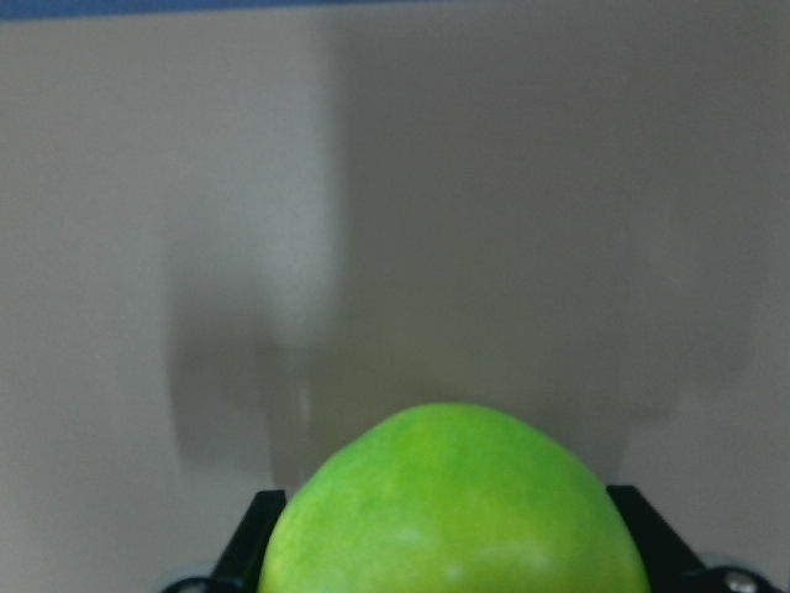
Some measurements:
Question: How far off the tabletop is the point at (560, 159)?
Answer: ~0.0 centimetres.

